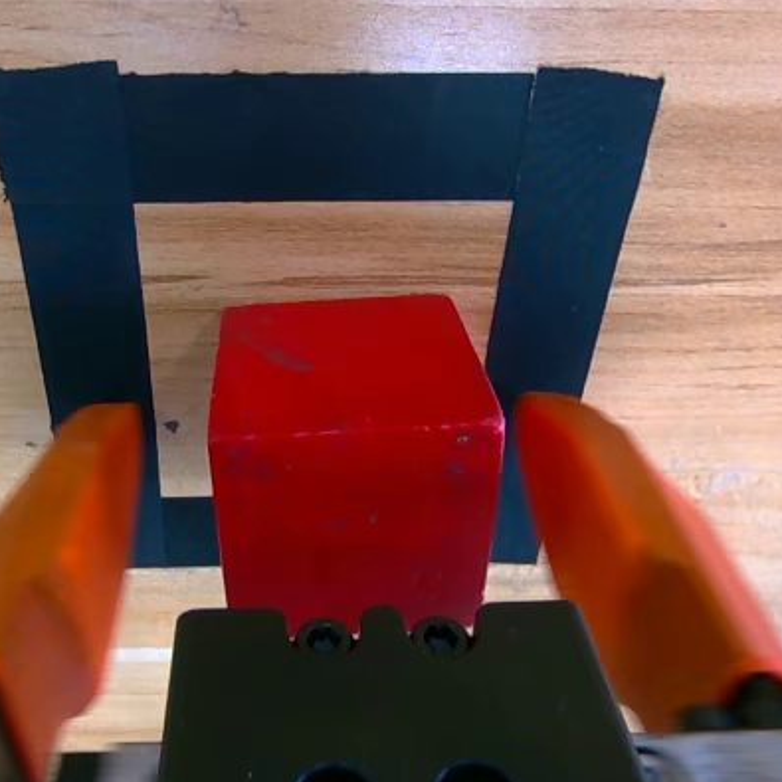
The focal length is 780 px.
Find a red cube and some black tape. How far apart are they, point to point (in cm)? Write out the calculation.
Red cube: at (355, 422), depth ≈ 11.1 cm
Black tape: at (96, 141), depth ≈ 12.2 cm
Difference across the image ≈ 5.9 cm
Depth difference = 12.2 - 11.1 = 1.1 cm
Straight-line distance = √(difference across the image² + depth difference²) = √(5.9² + 1.1²) = 6.0 cm
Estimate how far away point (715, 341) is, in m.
0.143
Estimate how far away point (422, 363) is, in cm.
12.3
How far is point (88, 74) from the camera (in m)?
0.116
